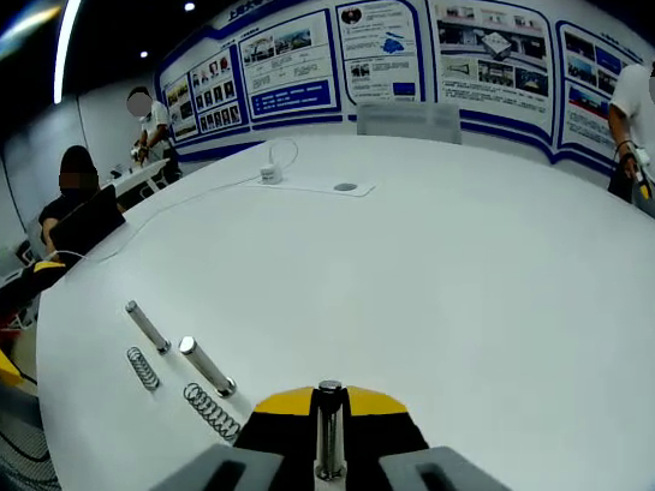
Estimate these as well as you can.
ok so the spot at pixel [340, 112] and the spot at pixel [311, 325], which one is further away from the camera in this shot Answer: spot at pixel [340, 112]
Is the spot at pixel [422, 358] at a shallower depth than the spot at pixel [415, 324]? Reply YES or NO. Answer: YES
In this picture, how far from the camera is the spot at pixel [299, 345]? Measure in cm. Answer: 18.4
